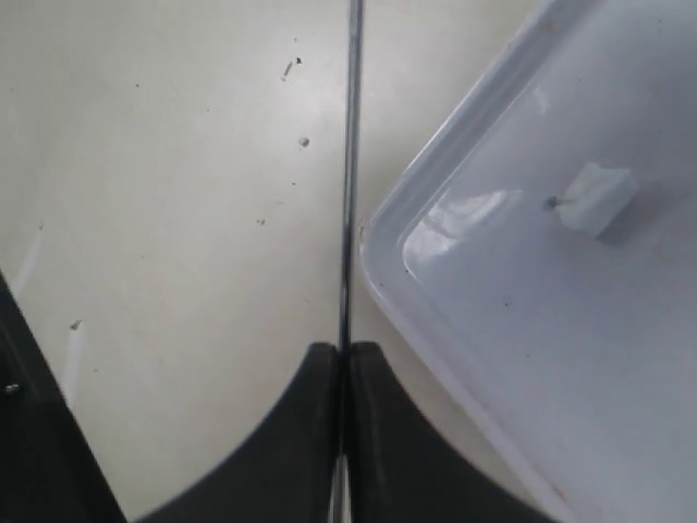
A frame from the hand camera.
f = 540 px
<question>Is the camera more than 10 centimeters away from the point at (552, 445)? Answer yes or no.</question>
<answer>yes</answer>
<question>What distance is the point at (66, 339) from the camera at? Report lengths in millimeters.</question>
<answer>420</answer>
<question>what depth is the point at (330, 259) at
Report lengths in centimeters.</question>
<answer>28.4</answer>
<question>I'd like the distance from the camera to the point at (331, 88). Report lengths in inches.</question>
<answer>11.8</answer>
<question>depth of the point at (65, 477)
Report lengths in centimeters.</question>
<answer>39.1</answer>
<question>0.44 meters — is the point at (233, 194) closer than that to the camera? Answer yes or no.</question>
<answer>yes</answer>
